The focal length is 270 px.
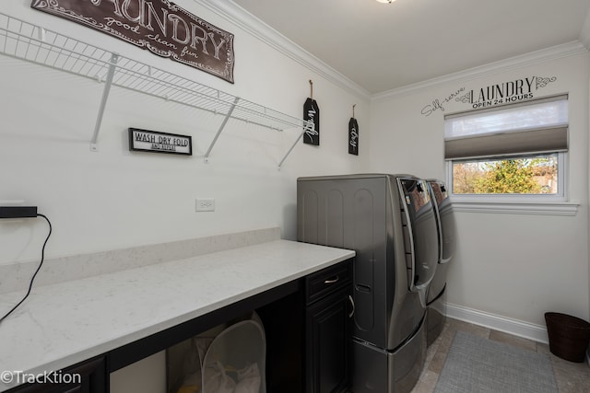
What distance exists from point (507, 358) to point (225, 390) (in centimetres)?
213

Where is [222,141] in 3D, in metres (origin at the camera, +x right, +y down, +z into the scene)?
(-0.47, -0.36, 1.75)

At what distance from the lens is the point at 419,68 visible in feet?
8.49

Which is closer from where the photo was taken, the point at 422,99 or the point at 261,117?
the point at 261,117

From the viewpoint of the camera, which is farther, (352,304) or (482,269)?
(482,269)

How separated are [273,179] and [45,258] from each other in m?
1.38

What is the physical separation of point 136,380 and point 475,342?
2.54 m

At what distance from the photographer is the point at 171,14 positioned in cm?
147

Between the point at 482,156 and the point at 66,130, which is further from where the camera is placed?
the point at 482,156

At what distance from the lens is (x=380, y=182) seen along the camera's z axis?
157 cm

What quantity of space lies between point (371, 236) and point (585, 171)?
1962mm

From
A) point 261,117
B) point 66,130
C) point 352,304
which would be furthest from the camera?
point 261,117

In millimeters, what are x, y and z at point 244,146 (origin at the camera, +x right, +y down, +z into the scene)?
(-356, -353, 1890)

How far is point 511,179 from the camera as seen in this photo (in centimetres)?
253

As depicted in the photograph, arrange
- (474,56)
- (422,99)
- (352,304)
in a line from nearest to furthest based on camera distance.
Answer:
(352,304), (474,56), (422,99)

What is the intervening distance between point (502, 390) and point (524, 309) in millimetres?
989

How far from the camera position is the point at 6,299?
3.09 feet

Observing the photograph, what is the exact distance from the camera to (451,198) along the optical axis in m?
2.77

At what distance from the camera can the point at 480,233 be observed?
2.59 metres

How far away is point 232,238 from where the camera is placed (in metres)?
1.76

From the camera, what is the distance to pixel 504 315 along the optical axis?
97.3 inches

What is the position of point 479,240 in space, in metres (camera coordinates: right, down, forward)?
(1.80, 0.43, 2.59)

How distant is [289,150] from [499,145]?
1999 mm
